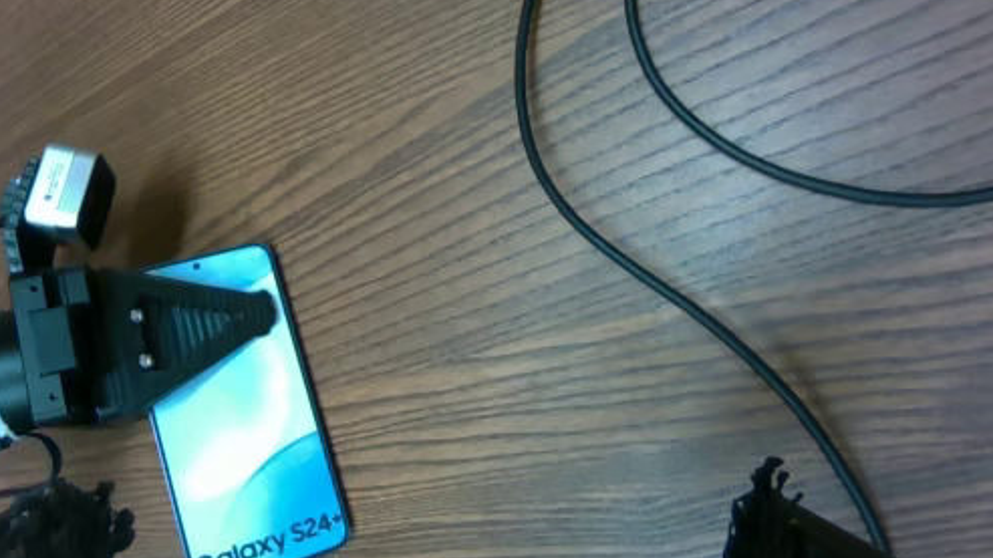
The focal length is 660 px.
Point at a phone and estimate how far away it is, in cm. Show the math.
Pixel: (260, 516)
Endpoints: (155, 438), (313, 395)
Apparent size = sqrt((313 - 155)^2 + (438 - 395)^2) = 164 px
Physical size ≈ 7.7 cm
Depth = focal length * physical size / apparent size = 660 * 7.7 / 164 = 31.0 cm
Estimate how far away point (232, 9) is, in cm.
35.5
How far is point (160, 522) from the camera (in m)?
0.39
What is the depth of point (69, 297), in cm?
27.7
